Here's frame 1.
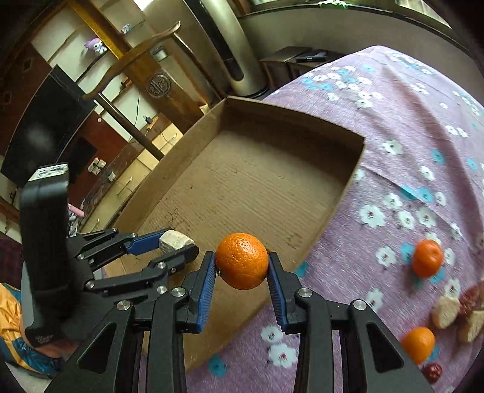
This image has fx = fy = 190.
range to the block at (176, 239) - 17.4 centimetres
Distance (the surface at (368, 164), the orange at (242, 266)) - 17.6 centimetres
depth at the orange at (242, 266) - 10.1 centimetres
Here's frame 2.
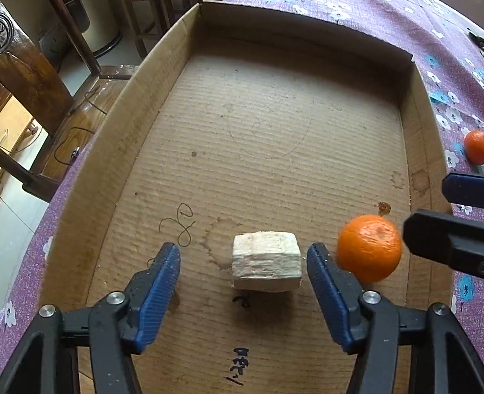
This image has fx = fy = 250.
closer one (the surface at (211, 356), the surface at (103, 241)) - the surface at (211, 356)
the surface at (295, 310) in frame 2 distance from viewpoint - 12.5 centimetres
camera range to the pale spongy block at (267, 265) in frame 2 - 10.8 centimetres
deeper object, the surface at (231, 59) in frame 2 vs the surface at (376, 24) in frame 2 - the surface at (376, 24) in frame 2
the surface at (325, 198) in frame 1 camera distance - 16.7 centimetres
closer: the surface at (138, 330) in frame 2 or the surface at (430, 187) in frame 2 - the surface at (138, 330) in frame 2
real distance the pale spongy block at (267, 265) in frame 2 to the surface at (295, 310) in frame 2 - 4.0 centimetres
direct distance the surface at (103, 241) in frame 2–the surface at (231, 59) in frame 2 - 17.1 centimetres
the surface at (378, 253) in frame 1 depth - 12.9 centimetres
